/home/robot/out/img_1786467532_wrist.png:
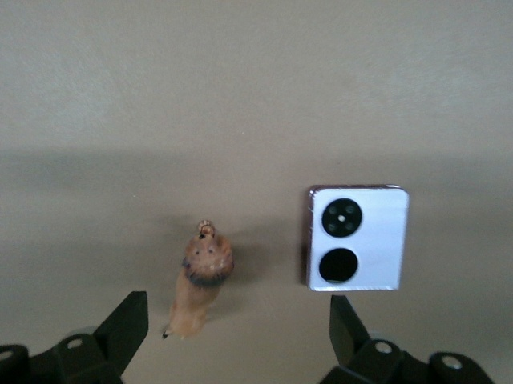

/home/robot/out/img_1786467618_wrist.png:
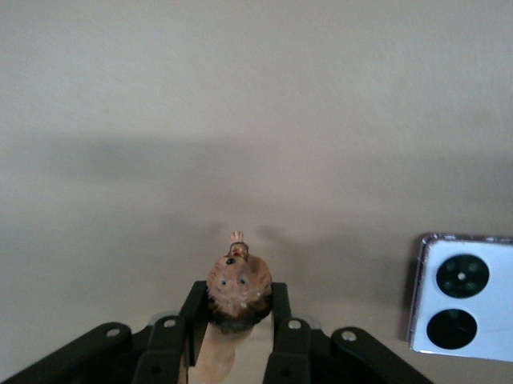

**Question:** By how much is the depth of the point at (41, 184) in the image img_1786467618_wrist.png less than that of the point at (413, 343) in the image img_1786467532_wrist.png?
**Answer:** 1.4 inches

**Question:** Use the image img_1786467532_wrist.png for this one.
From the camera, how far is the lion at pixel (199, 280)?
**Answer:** 7.1 inches

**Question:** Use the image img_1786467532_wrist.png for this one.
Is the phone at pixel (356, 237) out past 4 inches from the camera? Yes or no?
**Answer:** yes

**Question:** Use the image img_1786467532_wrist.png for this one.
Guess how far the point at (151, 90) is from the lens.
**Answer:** 8.8 inches

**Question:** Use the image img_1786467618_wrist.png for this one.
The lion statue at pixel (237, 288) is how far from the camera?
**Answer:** 5.2 inches

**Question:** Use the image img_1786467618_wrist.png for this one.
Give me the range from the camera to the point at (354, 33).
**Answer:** 7.4 inches

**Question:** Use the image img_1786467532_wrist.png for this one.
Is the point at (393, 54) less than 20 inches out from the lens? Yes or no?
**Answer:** yes

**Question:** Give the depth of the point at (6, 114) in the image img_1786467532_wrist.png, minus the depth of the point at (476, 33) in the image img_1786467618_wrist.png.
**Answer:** 1.8 inches

